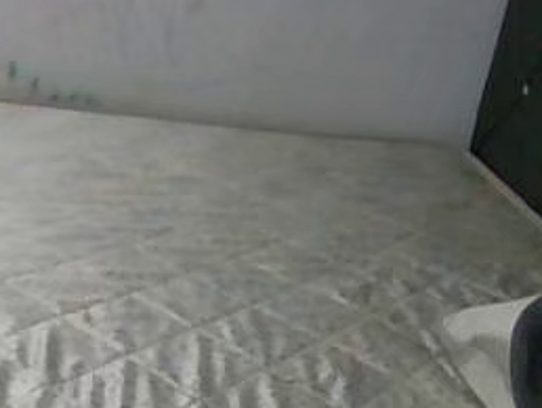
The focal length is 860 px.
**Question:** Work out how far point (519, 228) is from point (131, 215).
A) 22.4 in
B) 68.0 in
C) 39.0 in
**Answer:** A)

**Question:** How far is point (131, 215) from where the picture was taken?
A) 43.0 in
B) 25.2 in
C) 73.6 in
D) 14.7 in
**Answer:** A)

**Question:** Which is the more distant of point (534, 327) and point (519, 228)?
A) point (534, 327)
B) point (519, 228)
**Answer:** B)

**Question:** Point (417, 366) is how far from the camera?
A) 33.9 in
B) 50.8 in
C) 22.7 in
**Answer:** A)

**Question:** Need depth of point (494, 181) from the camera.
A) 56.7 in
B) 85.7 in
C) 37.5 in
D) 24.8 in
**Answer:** A)

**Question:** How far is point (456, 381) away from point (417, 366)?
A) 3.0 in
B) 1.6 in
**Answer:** B)

